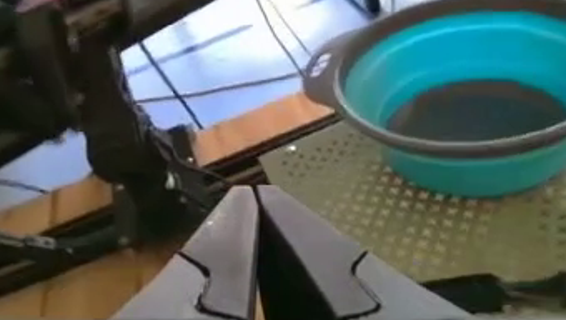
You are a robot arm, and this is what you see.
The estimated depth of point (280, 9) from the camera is 309 centimeters.
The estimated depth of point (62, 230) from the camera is 72 centimeters.
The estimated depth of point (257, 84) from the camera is 255 centimeters.
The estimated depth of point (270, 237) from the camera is 9 centimeters.
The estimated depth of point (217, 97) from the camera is 256 centimeters.
